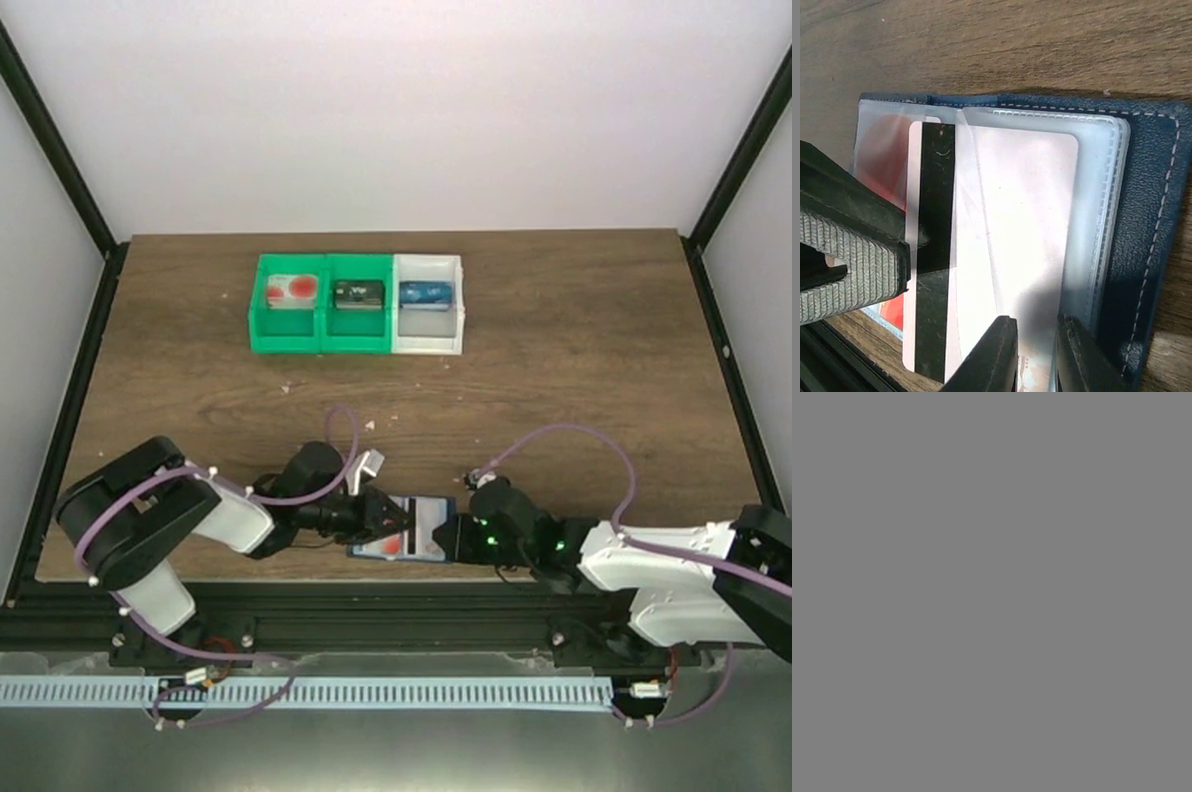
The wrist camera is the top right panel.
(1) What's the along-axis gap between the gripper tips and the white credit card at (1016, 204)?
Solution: approximately 1.9 cm
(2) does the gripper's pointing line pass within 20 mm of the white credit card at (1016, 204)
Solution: no
